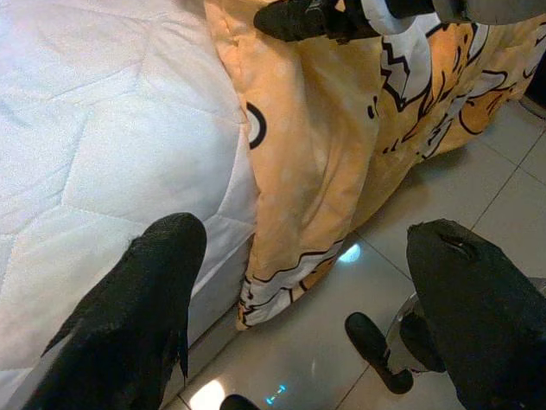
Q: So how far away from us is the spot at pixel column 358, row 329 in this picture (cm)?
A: I'd estimate 74.4 centimeters.
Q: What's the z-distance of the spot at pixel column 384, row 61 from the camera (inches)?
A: Estimated at 13.2 inches.
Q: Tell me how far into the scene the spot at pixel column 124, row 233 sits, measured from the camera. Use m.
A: The camera is 0.254 meters from the spot at pixel column 124, row 233.
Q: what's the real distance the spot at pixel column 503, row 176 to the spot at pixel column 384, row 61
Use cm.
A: I'd say 87.3 centimeters.
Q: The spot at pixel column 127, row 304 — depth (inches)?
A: Looks like 2.4 inches.
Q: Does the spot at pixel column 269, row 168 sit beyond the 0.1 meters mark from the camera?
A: yes
